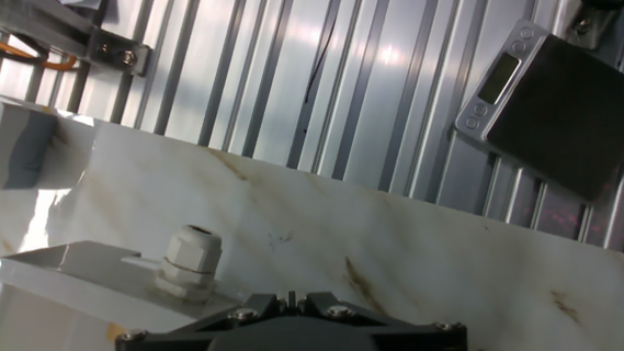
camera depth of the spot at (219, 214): 0.425 m.
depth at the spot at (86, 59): 0.404 m.
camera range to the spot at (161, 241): 0.427 m.
